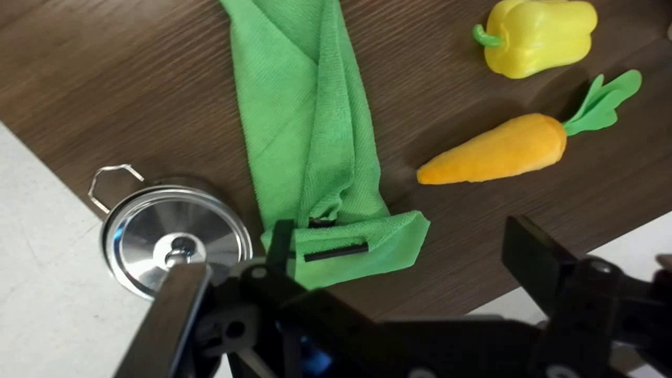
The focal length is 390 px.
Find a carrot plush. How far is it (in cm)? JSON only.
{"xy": [521, 146], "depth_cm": 28.2}
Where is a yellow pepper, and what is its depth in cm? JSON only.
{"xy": [535, 37], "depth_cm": 23.9}
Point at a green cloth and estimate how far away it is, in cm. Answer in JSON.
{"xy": [302, 97], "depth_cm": 27.2}
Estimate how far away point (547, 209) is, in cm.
34.3
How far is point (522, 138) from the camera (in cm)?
28.2
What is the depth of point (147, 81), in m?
0.27
